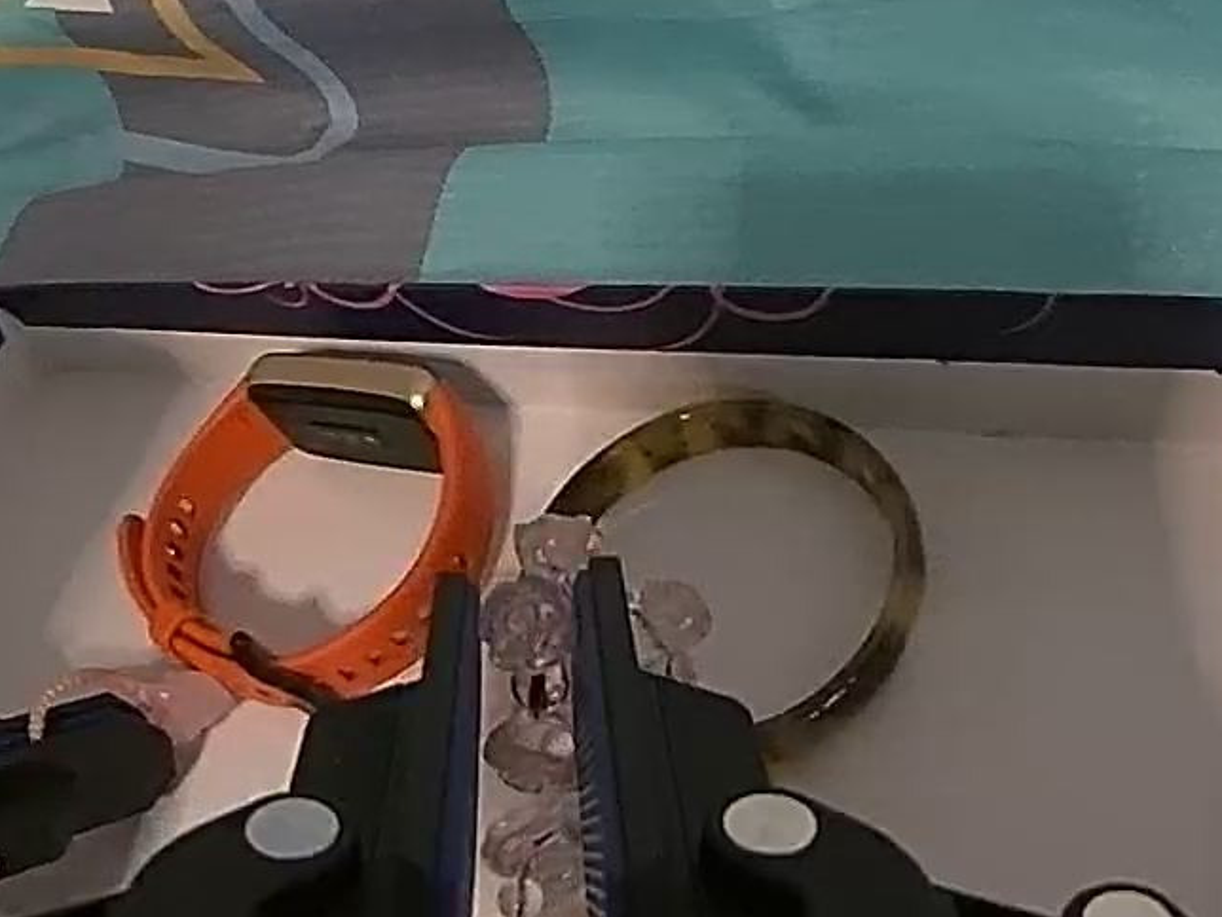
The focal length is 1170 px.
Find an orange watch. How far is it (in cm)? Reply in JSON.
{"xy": [336, 407], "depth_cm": 20.6}
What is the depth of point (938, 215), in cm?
20.8
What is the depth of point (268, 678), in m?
0.173
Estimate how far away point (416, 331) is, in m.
0.207
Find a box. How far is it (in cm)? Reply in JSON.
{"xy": [1200, 646], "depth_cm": 13.5}
